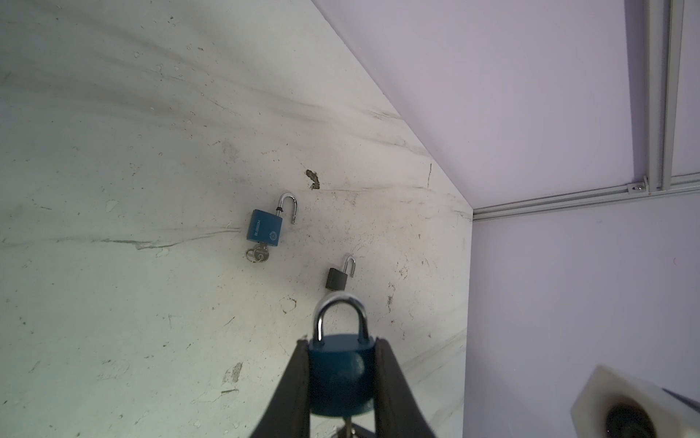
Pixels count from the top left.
the spot at pixel <420, 196> or the spot at pixel <336, 268> farther away: spot at pixel <420, 196>
the spot at pixel <263, 26> to the spot at pixel <420, 196> straight line (metres): 0.434
front-most of the spot at pixel <263, 26>, the spot at pixel <58, 206>: spot at pixel <58, 206>
extra depth of the spot at pixel <434, 378> over the spot at pixel <239, 16> (metres): 0.196
depth reading for the spot at pixel <451, 212> (metres): 0.691
